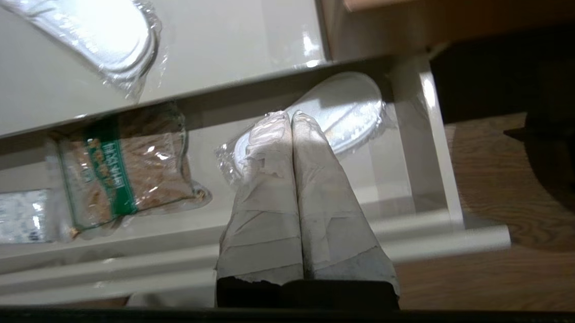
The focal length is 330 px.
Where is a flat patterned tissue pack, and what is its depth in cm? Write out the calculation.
Location: (4, 217)
Edge pixels: (2, 192), (5, 244)
Apparent span = sqrt((5 - 2)**2 + (244 - 192)**2) = 52 px
Physical span ~ 10.0 cm
Distance from the camera = focal length * physical span / apparent span = 330 * 10.0 / 52 = 63.5 cm
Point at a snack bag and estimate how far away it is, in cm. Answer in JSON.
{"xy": [124, 162], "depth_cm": 58.9}
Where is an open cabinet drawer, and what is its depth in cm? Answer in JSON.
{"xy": [423, 111], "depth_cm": 44.4}
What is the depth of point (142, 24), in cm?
39.7
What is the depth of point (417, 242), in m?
0.37
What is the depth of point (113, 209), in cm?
60.5
